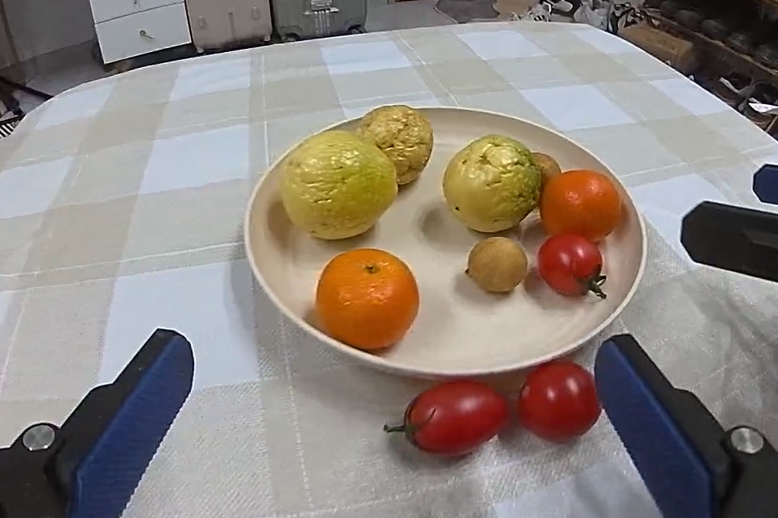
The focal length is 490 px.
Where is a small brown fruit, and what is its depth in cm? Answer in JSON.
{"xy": [495, 263], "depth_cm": 26.9}
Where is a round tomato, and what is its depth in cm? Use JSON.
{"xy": [570, 263], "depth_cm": 26.1}
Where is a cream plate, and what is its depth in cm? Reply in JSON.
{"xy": [465, 331], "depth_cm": 25.9}
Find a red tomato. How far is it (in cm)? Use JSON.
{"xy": [561, 409], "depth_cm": 19.1}
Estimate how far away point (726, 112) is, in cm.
49.7
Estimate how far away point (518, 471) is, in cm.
19.4
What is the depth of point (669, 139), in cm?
43.9
